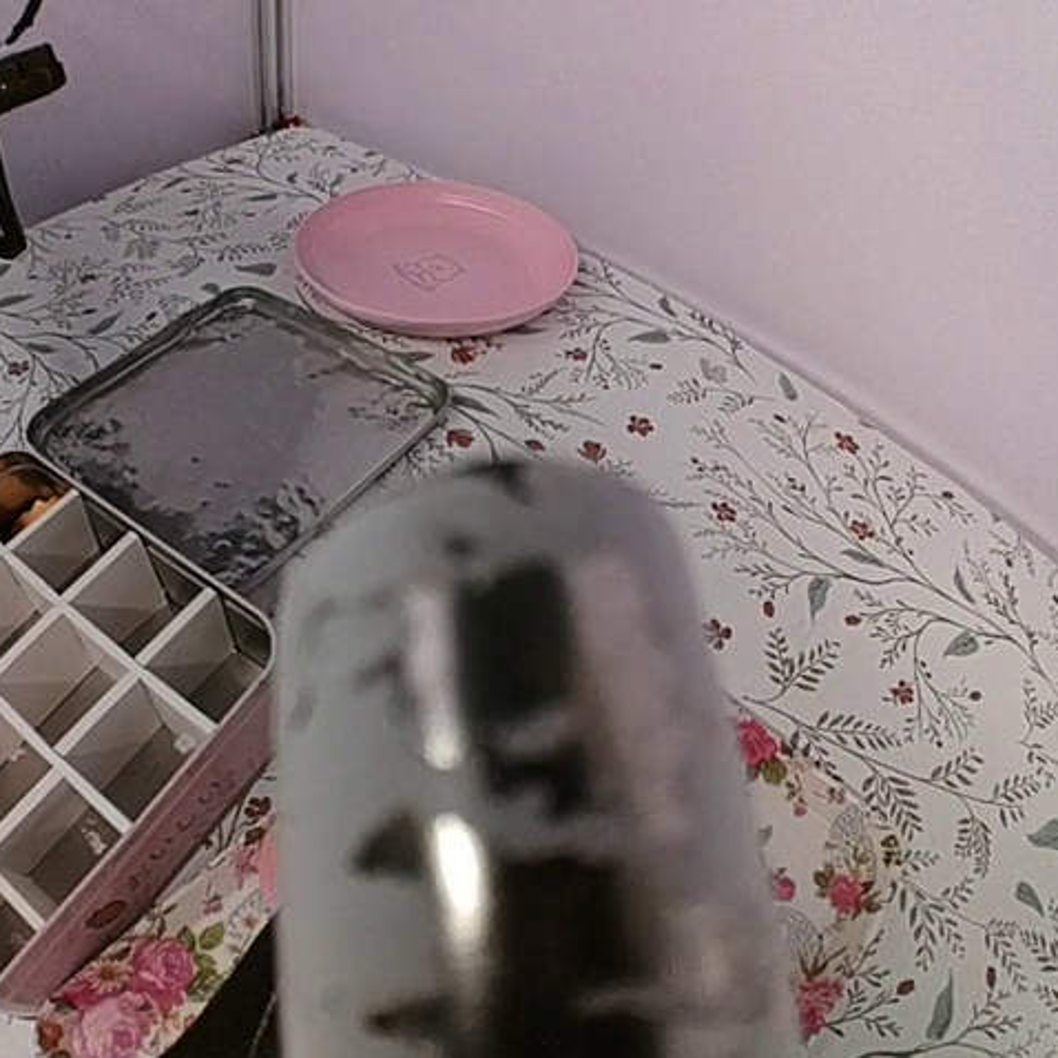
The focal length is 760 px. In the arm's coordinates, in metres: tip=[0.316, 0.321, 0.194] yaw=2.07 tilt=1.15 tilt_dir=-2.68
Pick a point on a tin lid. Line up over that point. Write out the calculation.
Tin lid: pixel (249, 421)
Going straight down, the gripper lands at: (425, 1006)
Error right in the picture ≈ -0.102 m
Error up in the picture ≈ 0.288 m
Picture right, in the arm's axes = (cos(yaw), sin(yaw)) = (cos(2.07), sin(2.07)) = (-0.479, 0.878)
Picture up, in the arm's axes = (-sin(yaw), cos(yaw)) = (-0.878, -0.479)
Move = error right · picture right + error up · picture up = -0.102 · (-0.479, 0.878) + 0.288 · (-0.878, -0.479) = (-0.204, -0.228) m
Target = tip + move = (0.316, 0.321) + (-0.204, -0.228) = (0.112, 0.093) m
Distance to move = √((-0.204)² + (-0.228)²) = 0.306 m
Already lined up (within 0.02 m)? 0.306 ≥ 0.02, so no
